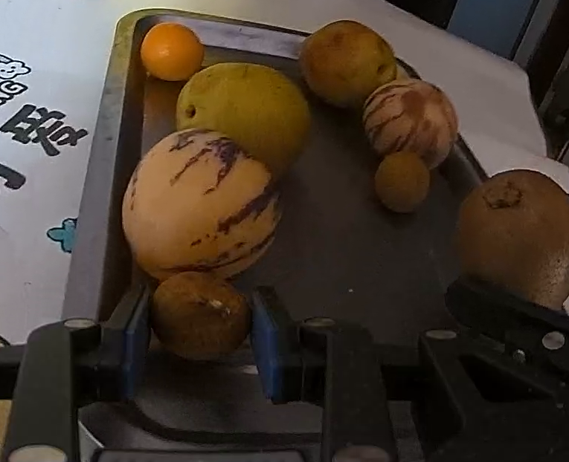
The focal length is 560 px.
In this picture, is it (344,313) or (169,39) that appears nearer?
(344,313)

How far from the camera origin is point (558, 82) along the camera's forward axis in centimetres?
214.5

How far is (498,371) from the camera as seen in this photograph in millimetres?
88

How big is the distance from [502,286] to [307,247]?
0.278ft

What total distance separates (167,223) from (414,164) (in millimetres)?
138

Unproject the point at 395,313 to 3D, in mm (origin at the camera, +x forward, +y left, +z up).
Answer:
(217, -45, -33)

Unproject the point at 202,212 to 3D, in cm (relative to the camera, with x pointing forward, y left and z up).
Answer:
(16.5, 2.5, 0.5)

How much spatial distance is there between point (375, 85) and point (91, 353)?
237 mm

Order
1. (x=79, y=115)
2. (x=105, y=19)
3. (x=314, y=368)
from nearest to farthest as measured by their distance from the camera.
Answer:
(x=314, y=368) → (x=79, y=115) → (x=105, y=19)

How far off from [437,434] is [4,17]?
13.21 inches

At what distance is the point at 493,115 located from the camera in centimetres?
40.6

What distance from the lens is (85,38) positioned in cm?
30.6

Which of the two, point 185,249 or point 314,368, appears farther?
point 185,249

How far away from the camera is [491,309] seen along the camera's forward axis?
171 millimetres

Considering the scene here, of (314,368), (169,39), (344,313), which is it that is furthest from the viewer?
(169,39)

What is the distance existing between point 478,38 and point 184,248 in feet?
5.896

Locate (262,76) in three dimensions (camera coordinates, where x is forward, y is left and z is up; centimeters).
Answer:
(21.8, 0.8, 6.3)

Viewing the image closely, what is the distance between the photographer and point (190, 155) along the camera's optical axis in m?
0.171

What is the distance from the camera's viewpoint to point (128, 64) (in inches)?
10.60

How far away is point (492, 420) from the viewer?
7.0 cm

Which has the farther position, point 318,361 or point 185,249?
point 185,249

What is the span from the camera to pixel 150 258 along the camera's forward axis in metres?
0.169

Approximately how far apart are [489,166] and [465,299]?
0.573 feet
